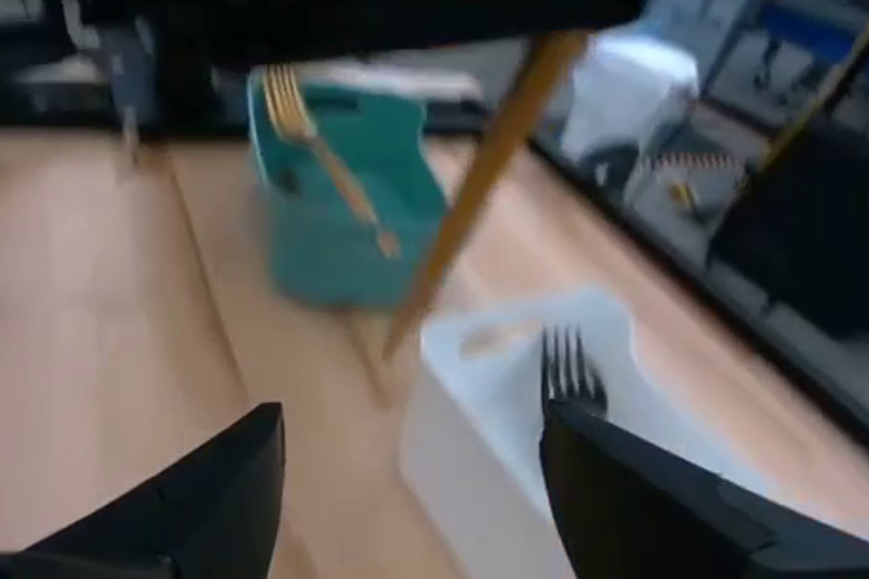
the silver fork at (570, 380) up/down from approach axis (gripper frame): 8.9 cm down.
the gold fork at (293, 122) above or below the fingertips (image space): Above.
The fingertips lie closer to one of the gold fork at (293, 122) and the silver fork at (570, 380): the silver fork.
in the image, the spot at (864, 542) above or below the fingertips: Below.
